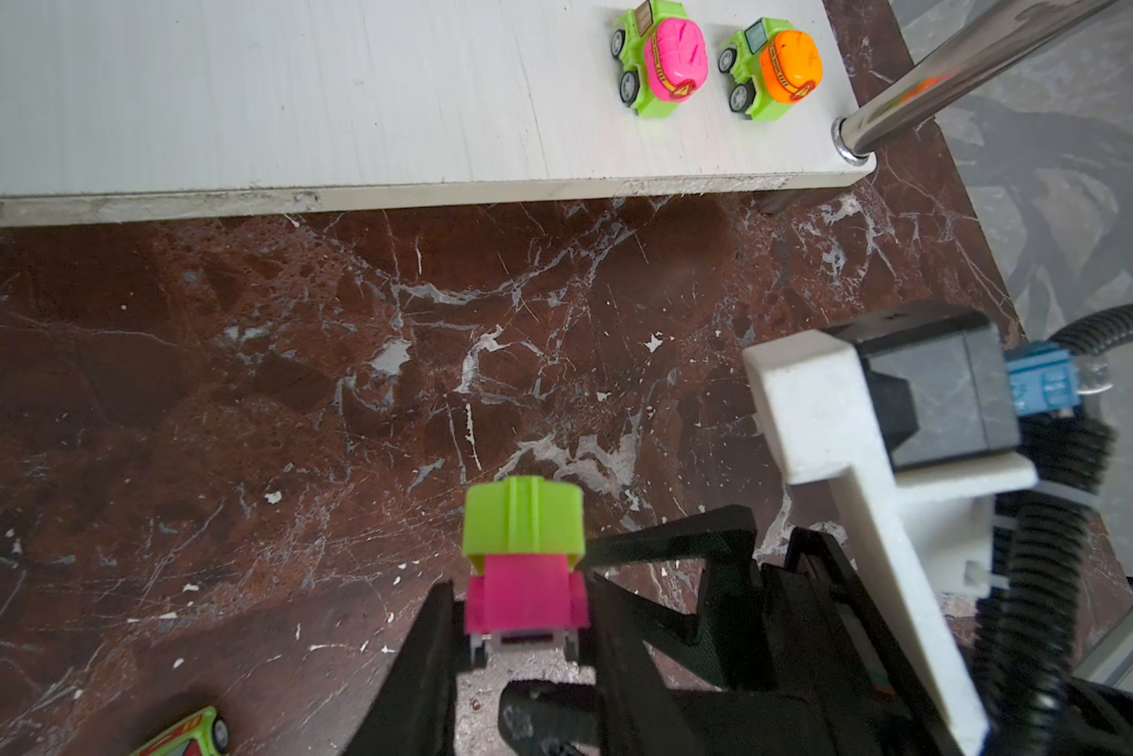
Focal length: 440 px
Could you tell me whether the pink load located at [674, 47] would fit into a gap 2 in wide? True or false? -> True
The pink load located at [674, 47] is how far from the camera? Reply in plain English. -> The estimated depth of the pink load located at [674, 47] from the camera is 0.193 m.
